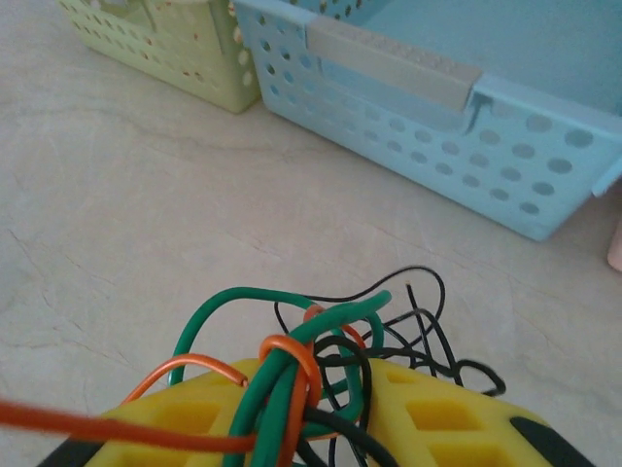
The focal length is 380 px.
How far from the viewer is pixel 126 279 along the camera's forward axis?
20.4cm

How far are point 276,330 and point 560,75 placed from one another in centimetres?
25.6

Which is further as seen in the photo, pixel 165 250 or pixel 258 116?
pixel 258 116

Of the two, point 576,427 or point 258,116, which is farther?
point 258,116

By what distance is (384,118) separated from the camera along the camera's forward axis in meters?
0.193

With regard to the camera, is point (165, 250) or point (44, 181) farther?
point (44, 181)

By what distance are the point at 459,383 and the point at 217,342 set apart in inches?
4.32

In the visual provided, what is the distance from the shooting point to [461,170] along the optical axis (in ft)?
0.619

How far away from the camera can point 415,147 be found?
195 millimetres

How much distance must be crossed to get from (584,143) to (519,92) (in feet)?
0.096

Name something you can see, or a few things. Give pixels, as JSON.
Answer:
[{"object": "cables", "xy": [293, 361]}]

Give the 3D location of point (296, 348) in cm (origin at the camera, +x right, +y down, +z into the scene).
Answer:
(-0.2, 2.2, 7.2)

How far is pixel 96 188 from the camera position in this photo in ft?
0.798

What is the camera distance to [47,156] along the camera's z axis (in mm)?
264

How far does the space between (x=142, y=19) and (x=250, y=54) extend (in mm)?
73

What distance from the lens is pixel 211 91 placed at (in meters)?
0.263

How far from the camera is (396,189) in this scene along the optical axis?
22.3cm

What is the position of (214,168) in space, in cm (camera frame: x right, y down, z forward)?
(-5.9, -4.2, 24.4)
